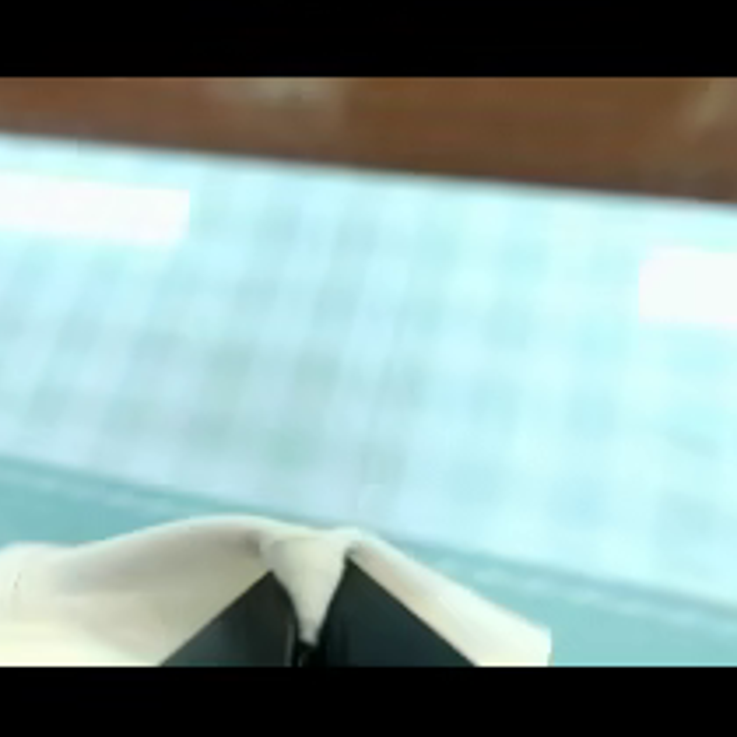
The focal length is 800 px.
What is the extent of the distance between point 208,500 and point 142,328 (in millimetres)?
181

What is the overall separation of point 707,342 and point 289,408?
34.4cm

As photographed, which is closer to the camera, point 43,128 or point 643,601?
point 643,601

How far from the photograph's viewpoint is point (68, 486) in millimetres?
673

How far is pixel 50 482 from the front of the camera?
0.675 metres

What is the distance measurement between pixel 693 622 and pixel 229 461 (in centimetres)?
37.1

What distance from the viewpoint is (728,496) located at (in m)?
0.617

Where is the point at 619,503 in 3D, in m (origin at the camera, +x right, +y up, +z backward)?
(0.190, -0.103, -0.622)

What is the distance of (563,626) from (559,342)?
232 millimetres

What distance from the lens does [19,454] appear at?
2.260 feet

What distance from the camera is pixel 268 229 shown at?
2.514 ft

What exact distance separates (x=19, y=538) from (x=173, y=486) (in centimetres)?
13.9

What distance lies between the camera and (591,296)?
27.83 inches

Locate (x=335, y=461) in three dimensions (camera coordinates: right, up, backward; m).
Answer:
(-0.027, -0.077, -0.658)

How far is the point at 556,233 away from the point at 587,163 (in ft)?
0.254

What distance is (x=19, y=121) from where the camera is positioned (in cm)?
85.1

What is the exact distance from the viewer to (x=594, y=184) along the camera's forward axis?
29.63 inches

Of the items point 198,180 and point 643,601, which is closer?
point 643,601

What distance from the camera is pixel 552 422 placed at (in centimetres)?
65.5

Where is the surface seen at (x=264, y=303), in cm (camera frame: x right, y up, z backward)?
(-9.4, 5.9, -73.1)
